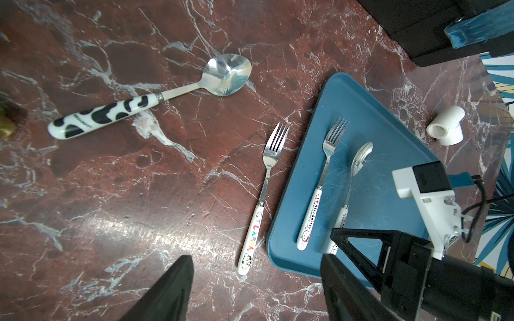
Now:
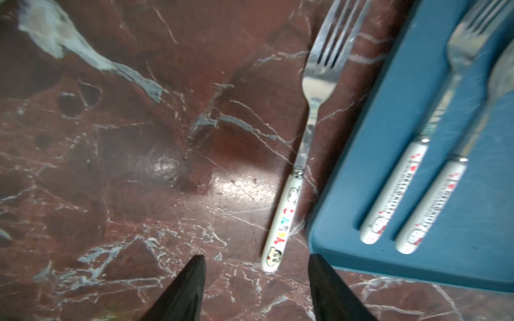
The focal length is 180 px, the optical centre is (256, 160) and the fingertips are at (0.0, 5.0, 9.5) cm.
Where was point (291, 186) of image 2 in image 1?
[257, 211]
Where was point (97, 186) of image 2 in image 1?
[140, 210]
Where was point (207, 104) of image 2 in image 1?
[215, 165]
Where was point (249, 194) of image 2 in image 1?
[233, 217]
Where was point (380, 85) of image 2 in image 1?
[296, 161]
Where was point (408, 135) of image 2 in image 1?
[313, 185]
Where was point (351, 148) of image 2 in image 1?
[286, 190]
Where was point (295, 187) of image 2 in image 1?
[260, 211]
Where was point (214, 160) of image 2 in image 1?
[215, 195]
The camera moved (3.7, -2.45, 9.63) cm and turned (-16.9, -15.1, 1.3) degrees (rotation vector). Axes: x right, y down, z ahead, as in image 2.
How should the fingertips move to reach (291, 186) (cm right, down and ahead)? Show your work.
Same point in image 1: (257, 211)
Lens distortion: small, but non-square pixels can throw off triangulation
Estimated depth ≈ 12.4 cm
Right of the camera = (x - centre x) · depth / focal length = (291 - 256) · 12.4 / 180 = 2.4 cm
Down from the camera = (y - centre y) · depth / focal length = (186 - 160) · 12.4 / 180 = 1.8 cm
From the fingertips = (right, down, depth) - fingertips = (2.4, 1.8, 12.4) - (0.0, 5.0, 9.5) = (2.4, -3.2, 2.9) cm
Would closing now pinch that exact spot? no
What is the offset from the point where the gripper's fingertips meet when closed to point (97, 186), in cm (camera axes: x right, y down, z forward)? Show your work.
Same point in image 1: (140, 210)
Lens distortion: small
Corrected for the turn = (140, 210) rotated by (16.9, 15.1, -1.3) degrees = (202, 155)
Parallax in x = 202 - 97 = 105 px
Pixels from centre = 202 - 256 = -54 px
Depth = (focal length · move right - pixels from centre · move ahead) / parallax = (180 · 3.7 - (-54) · 9.63) / 105 = (666 - (-520.02)) / 105 = 1186.02 / 105 = 11.3 cm
Right of the camera = (x - centre x) · depth / focal length = (97 - 256) · 11.3 / 180 = -10.0 cm
Down from the camera = (y - centre y) · depth / focal length = (186 - 160) · 11.3 / 180 = 1.6 cm
From the fingertips = (right, down, depth) - fingertips = (-10.0, 1.6, 11.3) - (0.0, 5.0, 9.5) = (-10.0, -3.4, 1.8) cm
Would closing now pinch that exact spot? no
